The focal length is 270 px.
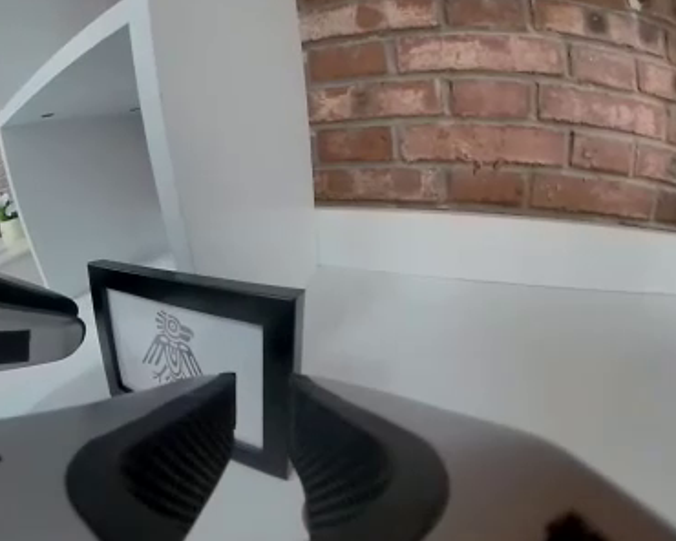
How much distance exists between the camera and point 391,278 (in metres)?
0.355

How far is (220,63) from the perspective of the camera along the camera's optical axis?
12.9 cm

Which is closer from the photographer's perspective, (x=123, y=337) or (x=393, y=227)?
(x=123, y=337)

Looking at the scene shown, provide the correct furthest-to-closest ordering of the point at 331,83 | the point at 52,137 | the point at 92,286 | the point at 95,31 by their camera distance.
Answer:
the point at 331,83
the point at 52,137
the point at 92,286
the point at 95,31

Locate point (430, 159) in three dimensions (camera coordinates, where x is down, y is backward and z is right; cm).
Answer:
(-15.0, -37.7, 13.4)

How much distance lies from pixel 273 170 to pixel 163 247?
311mm

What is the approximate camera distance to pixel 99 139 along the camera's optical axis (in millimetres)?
254

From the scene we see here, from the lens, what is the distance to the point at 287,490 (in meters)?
0.141

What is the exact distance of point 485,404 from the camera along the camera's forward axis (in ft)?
0.649

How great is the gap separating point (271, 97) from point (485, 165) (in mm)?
310

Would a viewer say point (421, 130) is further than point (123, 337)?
Yes

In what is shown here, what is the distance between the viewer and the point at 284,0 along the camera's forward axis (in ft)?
0.658

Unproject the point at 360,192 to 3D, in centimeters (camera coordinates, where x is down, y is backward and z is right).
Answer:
(-11.6, -41.6, 3.7)

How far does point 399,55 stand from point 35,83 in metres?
0.409

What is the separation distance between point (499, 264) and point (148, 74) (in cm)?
38.4

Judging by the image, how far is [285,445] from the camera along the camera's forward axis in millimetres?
147

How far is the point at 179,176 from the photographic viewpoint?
115mm

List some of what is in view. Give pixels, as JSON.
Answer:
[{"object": "brick wall", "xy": [508, 46]}]
